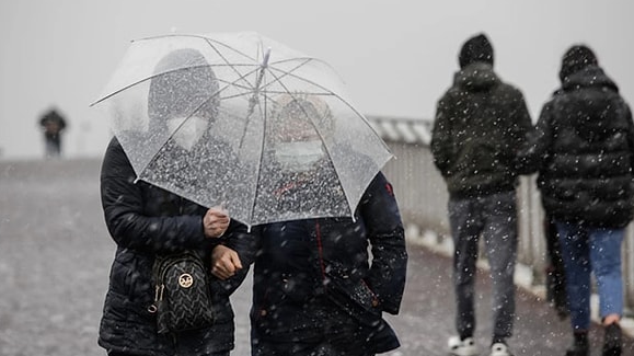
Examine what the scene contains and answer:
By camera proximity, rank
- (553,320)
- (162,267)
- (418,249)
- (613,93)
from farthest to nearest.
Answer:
(418,249)
(553,320)
(613,93)
(162,267)

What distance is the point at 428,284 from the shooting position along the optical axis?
1558 cm

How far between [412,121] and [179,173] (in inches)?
691

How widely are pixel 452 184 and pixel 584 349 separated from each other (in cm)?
129

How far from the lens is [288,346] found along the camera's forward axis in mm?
6839

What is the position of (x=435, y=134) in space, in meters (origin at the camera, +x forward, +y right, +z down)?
(11.22, 0.73, -0.27)

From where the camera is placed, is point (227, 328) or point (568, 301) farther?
point (568, 301)

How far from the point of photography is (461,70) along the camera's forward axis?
11130 mm

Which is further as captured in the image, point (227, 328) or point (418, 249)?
point (418, 249)

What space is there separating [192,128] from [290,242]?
0.62m

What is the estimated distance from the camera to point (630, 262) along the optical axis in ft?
40.7

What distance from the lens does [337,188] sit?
6601mm

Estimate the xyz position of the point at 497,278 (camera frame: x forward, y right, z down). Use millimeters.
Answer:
(10967, 1094, 610)

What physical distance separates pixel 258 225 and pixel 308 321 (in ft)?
1.38

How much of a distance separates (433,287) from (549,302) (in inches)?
79.7

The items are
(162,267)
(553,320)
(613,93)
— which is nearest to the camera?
(162,267)

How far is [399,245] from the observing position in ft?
22.1

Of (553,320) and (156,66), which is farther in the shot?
(553,320)

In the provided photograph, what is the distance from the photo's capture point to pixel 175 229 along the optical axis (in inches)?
256

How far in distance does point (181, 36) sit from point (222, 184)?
2.43ft

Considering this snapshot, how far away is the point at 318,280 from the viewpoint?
679 cm

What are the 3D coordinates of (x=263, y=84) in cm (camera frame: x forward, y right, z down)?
(671, -20, -34)

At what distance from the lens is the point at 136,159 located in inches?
254
